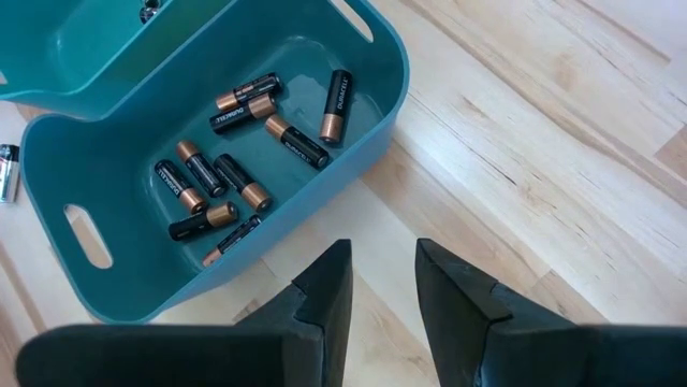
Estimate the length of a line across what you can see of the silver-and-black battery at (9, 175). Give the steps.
Actual size: about 4.9 cm
Edge pixels: (9, 145), (9, 202)
Size in pixels = 202 - 145 = 57 px
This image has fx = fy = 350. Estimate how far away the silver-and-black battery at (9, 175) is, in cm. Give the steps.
Distance = focal length * actual size / size in pixels = 350 * 4.9 / 57 = 30.1 cm
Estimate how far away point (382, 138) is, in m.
0.180
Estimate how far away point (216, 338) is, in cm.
3.5
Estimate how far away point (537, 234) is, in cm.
20.8
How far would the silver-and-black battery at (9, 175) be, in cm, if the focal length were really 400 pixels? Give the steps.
Distance = focal length * actual size / size in pixels = 400 * 4.9 / 57 = 34.4 cm
